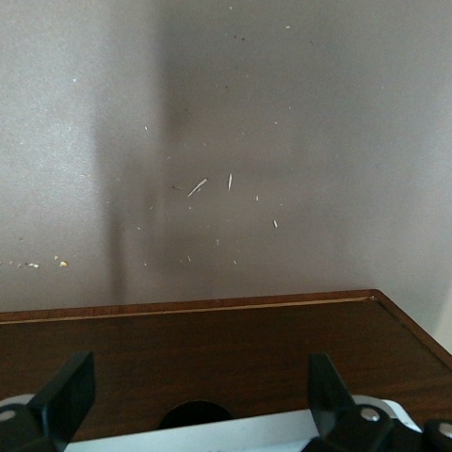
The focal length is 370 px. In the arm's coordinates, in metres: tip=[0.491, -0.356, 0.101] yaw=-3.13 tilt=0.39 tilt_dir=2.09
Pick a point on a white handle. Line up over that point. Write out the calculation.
White handle: at (241, 429)
Spot straight below the gripper: (179, 255)
Gap right in the picture ≈ 0.011 m
Gap up in the picture ≈ -0.007 m
Picture right, in the arm's axes = (cos(yaw), sin(yaw)) = (cos(-3.13), sin(-3.13)) = (-1.000, -0.012)
Picture up, in the arm's axes = (-sin(yaw), cos(yaw)) = (0.012, -1.000)
Move = gap right × picture right + gap up × picture up = 0.011 × (-1.000, -0.012) + (-0.007) × (0.012, -1.000) = (-0.011, 0.007) m
New position = tip + move = (0.491, -0.356) + (-0.011, 0.007) = (0.480, -0.349) m
Distance to move = √((-0.011)² + 0.007²) = 0.013 m
Lined up before moving (within 0.02 m)? 0.013 < 0.02, so yes
